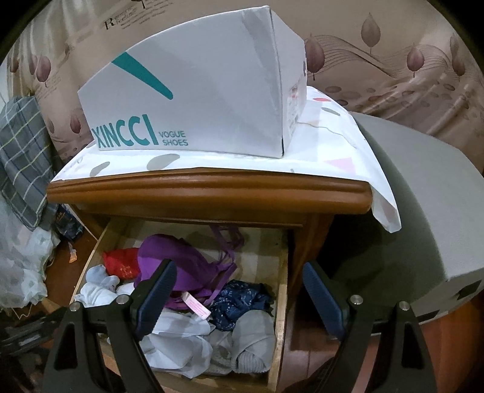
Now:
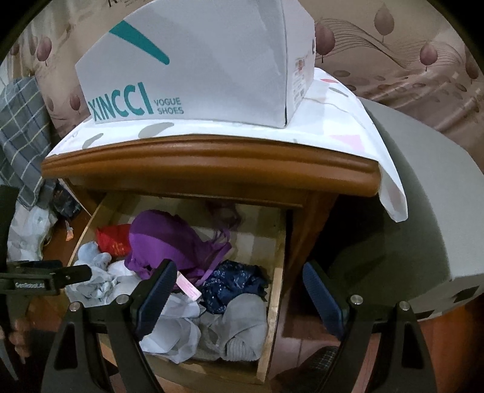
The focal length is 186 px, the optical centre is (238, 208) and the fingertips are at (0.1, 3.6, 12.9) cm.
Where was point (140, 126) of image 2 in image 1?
[147, 156]
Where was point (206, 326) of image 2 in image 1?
[216, 343]
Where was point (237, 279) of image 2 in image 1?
[244, 297]
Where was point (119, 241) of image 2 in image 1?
[127, 264]
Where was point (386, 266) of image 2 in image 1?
[385, 274]
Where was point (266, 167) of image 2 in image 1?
[267, 195]
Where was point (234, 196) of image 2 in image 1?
[237, 221]
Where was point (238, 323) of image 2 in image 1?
[247, 337]
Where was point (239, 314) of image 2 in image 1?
[248, 329]
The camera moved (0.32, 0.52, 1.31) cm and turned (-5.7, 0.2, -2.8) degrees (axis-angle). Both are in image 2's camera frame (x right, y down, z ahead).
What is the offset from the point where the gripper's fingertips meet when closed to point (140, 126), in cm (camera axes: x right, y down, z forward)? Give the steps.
In image 1: (147, 156)
Lens distortion: too large to triangulate
Estimated depth ≈ 14.4 cm
Right of the camera ≈ -9.1 cm
Down from the camera ≈ -7.7 cm
Offset = (right, down, depth) - fingertips = (-9.1, -7.7, 14.4) - (0.1, 3.6, 12.9) = (-9.2, -11.3, 1.5) cm
Between the fingers? no
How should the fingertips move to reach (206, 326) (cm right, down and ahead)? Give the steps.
In image 1: (216, 343)
Lens distortion: too large to triangulate
Estimated depth ≈ 19.8 cm
Right of the camera ≈ -4.1 cm
Down from the camera ≈ 15.0 cm
Offset = (right, down, depth) - fingertips = (-4.1, 15.0, 19.8) - (0.1, 3.6, 12.9) = (-4.2, 11.4, 6.9) cm
Between the fingers? no
